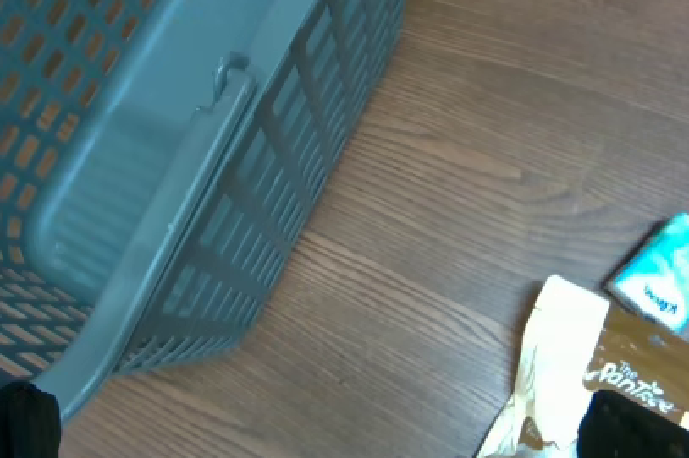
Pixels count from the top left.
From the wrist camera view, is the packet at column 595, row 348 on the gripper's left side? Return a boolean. False
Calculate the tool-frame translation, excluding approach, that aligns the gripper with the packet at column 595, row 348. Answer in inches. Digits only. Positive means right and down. [7.3, 6.3]
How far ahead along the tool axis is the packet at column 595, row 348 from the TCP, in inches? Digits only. 8.4
